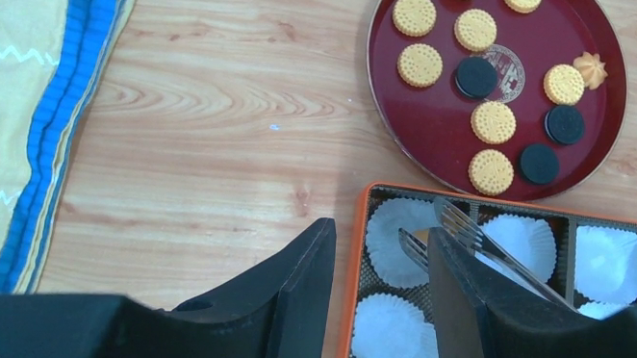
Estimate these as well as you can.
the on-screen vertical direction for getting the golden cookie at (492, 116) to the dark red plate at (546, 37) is up
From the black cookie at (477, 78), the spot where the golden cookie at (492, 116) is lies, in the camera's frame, 1.4 centimetres to the right, 4.3 centimetres down and 0.5 centimetres back.
